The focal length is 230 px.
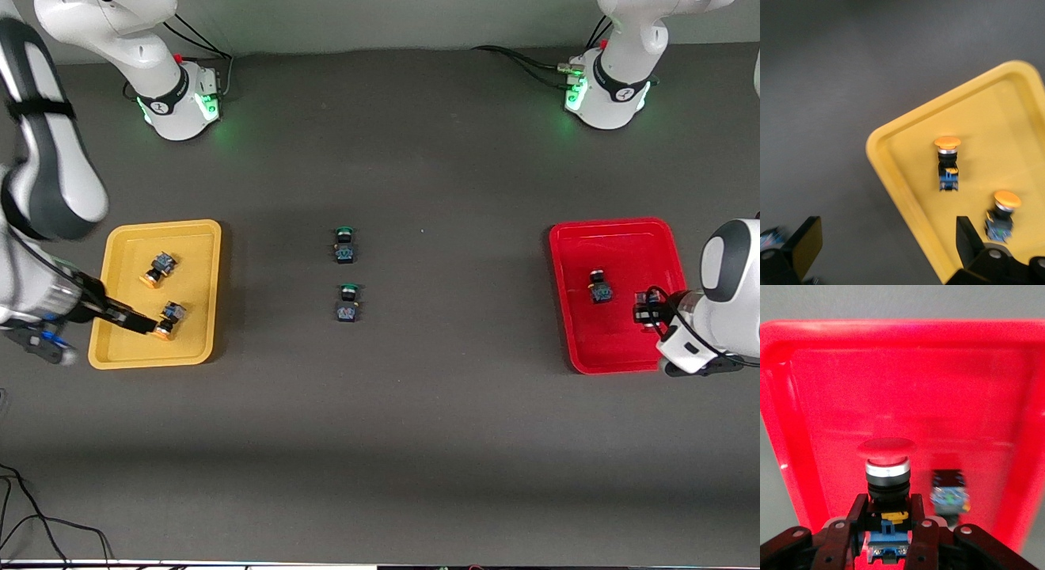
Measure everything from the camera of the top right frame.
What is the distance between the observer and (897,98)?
1.179 ft

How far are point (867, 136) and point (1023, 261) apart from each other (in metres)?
0.340

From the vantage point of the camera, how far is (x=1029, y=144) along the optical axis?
1.162 feet

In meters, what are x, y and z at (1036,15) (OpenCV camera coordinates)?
(0.181, -0.171, 0.310)

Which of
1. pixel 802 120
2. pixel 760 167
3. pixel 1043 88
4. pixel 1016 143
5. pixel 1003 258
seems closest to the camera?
pixel 1003 258

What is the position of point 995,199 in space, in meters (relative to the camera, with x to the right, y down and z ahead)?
(0.154, 0.095, 0.380)

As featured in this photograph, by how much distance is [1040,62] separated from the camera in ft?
1.064

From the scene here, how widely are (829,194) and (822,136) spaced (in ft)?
0.359

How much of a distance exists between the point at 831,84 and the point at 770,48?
11.2 cm

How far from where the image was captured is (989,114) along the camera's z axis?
34.9cm

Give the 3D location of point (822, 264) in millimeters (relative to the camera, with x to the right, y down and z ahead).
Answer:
(-164, 249, 462)

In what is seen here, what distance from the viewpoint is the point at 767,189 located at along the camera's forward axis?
42.9cm

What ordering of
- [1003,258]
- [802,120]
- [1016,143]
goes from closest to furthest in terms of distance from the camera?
[1003,258] < [1016,143] < [802,120]

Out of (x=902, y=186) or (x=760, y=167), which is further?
(x=760, y=167)

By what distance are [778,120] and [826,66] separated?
0.130m

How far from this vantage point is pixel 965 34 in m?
0.326

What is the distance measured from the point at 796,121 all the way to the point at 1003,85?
13.20 inches

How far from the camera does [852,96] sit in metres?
0.366

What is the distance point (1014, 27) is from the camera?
1.039 ft

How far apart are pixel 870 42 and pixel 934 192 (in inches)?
10.24

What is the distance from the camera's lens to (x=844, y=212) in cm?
42.4

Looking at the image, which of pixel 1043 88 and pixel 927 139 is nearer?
pixel 1043 88

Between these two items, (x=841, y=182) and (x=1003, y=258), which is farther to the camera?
(x=841, y=182)
